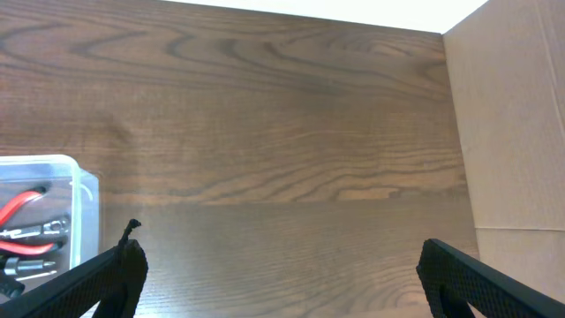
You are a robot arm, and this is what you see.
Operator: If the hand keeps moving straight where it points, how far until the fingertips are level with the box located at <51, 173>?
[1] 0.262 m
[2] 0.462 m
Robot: 1
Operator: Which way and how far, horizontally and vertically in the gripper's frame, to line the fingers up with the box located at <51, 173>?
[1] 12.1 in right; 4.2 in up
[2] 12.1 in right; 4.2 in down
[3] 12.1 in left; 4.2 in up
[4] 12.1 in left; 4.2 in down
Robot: 4
